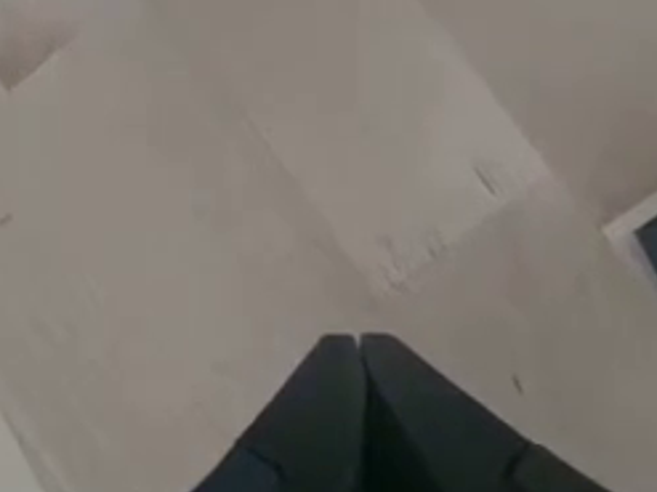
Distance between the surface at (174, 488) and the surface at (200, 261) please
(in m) 0.054 meters
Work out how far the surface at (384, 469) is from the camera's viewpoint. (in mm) 83 millimeters
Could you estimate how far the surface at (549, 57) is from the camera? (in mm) 189 millimeters
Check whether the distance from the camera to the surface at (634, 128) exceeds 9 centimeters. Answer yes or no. Yes
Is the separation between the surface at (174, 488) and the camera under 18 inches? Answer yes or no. Yes
